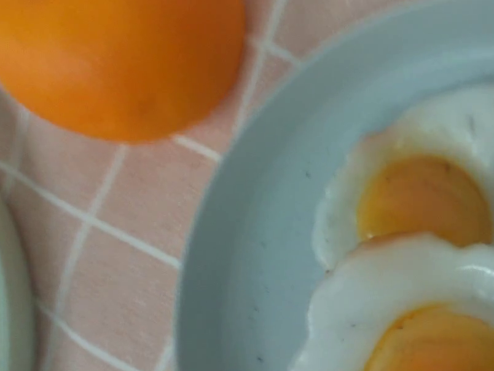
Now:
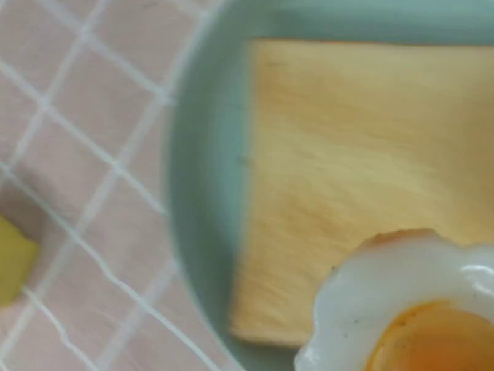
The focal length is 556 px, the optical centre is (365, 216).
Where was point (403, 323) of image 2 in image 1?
moved
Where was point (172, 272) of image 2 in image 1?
out of view
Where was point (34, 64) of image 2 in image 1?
out of view
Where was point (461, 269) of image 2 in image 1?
moved
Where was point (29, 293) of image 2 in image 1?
out of view
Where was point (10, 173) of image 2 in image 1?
out of view
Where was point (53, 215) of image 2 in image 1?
out of view
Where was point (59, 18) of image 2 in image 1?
out of view
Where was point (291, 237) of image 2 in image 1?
out of view
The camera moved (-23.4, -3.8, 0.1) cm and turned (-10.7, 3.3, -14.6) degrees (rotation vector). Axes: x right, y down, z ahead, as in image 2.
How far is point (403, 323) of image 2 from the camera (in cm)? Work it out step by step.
Same point in image 1: it moved, so can't triangulate
Depth by eye ≈ 11.3 cm
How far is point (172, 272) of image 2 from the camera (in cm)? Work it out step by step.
Same point in image 1: out of view, so can't triangulate
Depth by eye ≈ 25.3 cm
